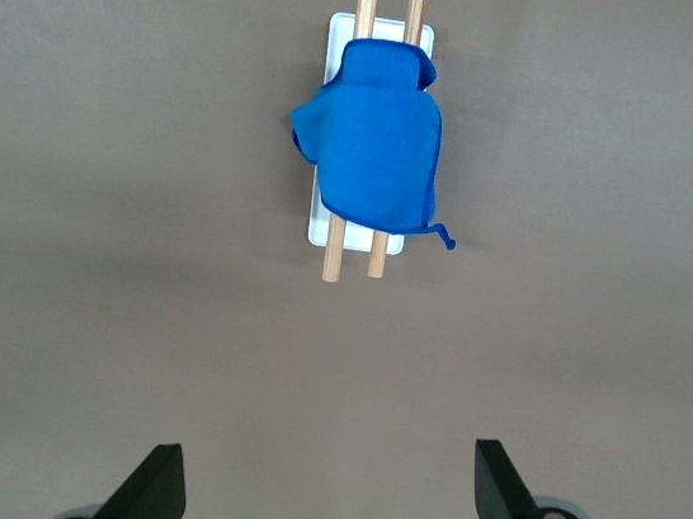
In camera coordinates, the towel at [377, 152] has a depth of 0.395 m.
Looking through the camera, pixel [408, 103] is about 0.398 m away.
The distance from the camera to the rack at [334, 230] is 0.419 m.
Along the camera's viewing axis, pixel [356, 486] is 0.629 m out.
Along the camera's viewing axis, pixel [286, 465] is 0.623 m out.
